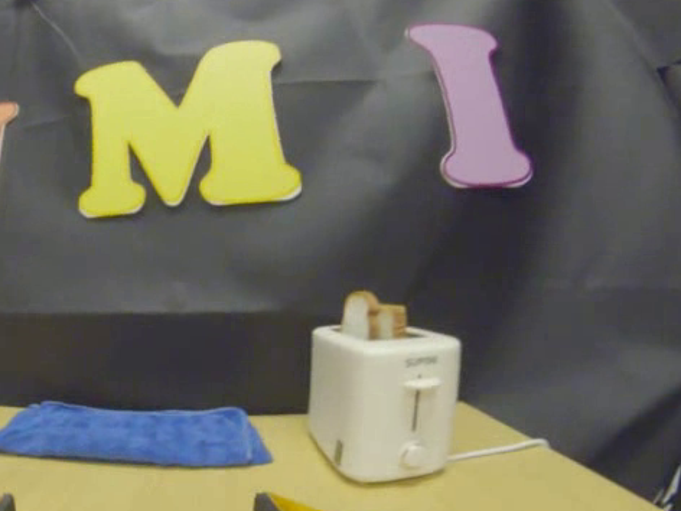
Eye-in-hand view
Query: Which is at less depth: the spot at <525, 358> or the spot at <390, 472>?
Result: The spot at <390, 472>.
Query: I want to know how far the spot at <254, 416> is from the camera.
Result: Around 65.7cm.
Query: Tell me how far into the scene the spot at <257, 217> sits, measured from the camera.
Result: Around 66.4cm.
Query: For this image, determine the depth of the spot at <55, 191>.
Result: Around 64.5cm.
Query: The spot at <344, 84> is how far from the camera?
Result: Around 67.8cm.
